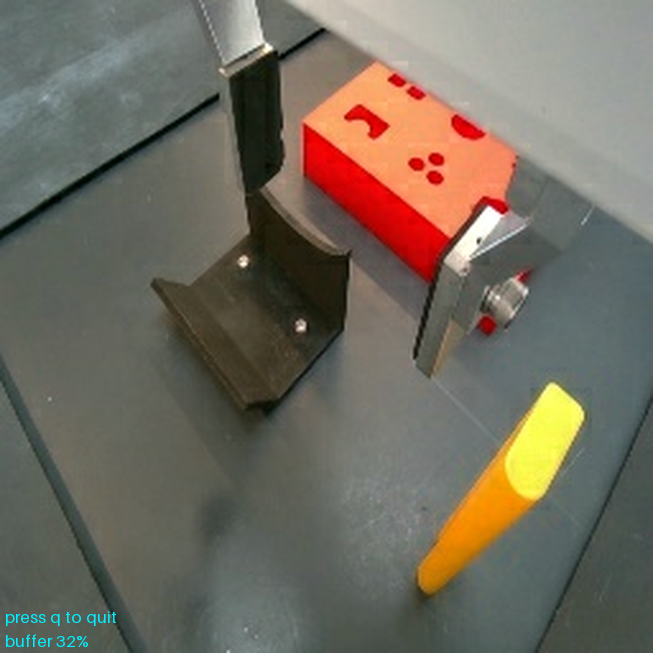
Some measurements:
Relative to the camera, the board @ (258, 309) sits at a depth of 13.6 inches.
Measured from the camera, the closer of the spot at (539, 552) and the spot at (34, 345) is the spot at (539, 552).
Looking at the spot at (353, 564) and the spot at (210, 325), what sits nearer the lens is the spot at (353, 564).
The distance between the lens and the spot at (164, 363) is 13.0 inches.
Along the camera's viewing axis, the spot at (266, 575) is 10.3 inches out.
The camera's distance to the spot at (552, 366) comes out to 13.1 inches.
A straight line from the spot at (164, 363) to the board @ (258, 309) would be 3.3 inches long.
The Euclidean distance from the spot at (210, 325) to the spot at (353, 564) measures 6.9 inches.
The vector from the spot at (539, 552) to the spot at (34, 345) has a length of 16.2 inches.
